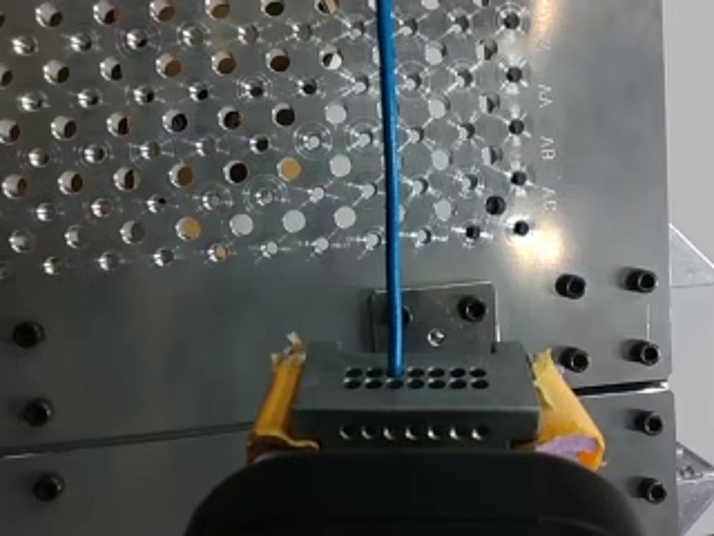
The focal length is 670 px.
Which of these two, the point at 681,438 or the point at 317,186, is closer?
the point at 317,186

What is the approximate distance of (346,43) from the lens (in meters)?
0.259

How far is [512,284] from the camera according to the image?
26.9 centimetres

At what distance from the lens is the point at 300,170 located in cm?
26.2

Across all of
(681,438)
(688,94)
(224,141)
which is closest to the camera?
(224,141)

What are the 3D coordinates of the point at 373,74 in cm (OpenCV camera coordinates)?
(0.7, -7.4, 26.0)

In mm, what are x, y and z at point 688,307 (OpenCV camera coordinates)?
(147, 17, 291)

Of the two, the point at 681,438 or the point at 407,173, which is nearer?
the point at 407,173

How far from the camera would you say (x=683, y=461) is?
310 millimetres

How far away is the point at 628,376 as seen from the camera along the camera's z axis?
0.274 meters

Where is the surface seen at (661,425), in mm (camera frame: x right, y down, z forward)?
(127, 66, 272)

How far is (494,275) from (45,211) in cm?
17.3

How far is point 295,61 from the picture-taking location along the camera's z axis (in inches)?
10.17

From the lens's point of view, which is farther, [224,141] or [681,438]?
[681,438]

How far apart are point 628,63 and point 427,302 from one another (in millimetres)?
124

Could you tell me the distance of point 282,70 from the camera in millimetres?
263

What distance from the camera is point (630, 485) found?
27.7 centimetres

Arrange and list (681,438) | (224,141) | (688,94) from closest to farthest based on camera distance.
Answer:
(224,141) < (688,94) < (681,438)

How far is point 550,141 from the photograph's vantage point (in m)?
0.265

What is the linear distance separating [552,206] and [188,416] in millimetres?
167

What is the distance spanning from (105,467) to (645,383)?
22.2 centimetres

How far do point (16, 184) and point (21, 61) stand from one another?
0.044 meters

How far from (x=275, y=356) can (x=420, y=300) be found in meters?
0.061
